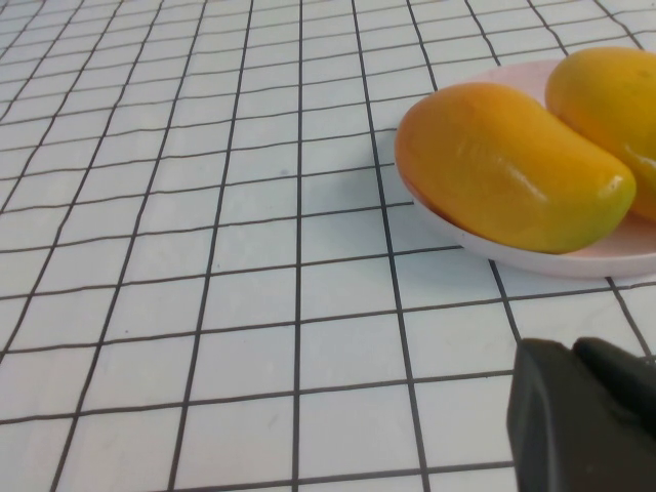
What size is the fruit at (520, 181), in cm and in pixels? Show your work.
Real size: about 11.6 cm
Edges: (414, 106), (600, 238)
Size in the image = sqrt((600 - 414)^2 + (238 - 106)^2) = 228 px
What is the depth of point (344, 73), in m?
0.487
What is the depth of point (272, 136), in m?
0.433
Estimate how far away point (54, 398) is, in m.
0.292
